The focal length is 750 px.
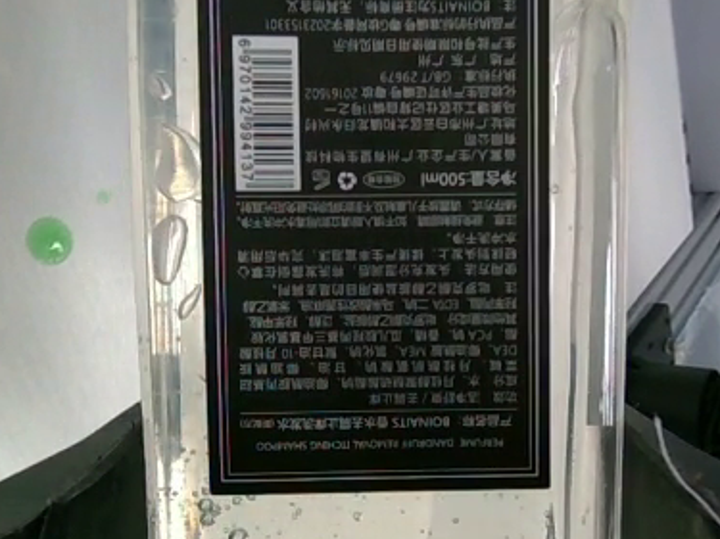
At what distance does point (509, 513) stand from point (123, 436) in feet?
0.196

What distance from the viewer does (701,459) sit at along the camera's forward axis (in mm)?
100

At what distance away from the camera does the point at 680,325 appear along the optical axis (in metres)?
0.647

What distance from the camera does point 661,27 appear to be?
602mm

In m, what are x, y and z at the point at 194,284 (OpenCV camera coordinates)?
(-0.023, 0.002, 0.106)

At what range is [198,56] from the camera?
4.13 inches

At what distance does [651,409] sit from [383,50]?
17.71 inches

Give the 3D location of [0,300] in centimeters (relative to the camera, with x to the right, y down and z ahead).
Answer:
(-9.8, 0.9, 20.9)

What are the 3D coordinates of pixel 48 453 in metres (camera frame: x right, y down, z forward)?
(-0.090, 0.054, 0.219)

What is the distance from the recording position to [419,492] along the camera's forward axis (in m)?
0.110

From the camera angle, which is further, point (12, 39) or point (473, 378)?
point (12, 39)

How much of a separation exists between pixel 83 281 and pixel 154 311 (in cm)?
13.1

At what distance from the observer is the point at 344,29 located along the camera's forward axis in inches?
4.15

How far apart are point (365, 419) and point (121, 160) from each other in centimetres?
15.7

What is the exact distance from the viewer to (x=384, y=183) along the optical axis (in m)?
0.106

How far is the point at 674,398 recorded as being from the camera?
1.588 feet

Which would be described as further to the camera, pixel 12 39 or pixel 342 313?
pixel 12 39

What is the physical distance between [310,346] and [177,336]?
0.061 ft

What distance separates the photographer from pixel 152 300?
10.7 cm

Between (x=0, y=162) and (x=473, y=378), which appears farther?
(x=0, y=162)
